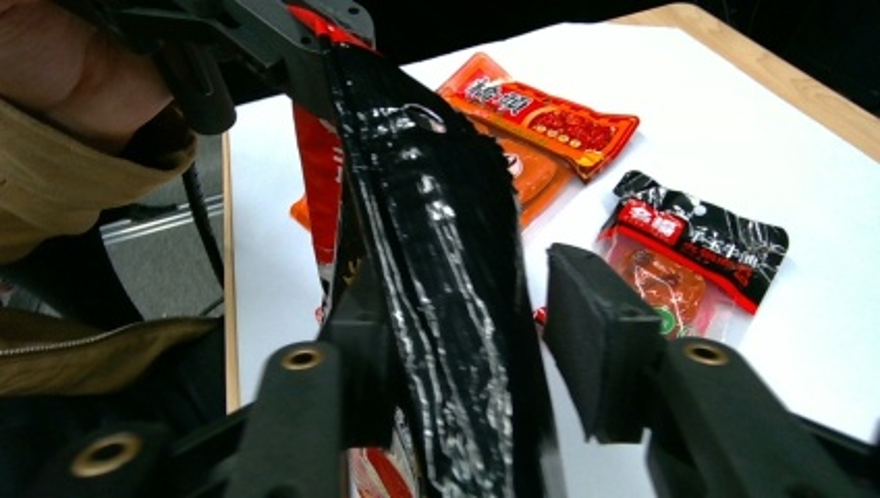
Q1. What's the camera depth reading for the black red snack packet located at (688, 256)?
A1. 29.9 centimeters

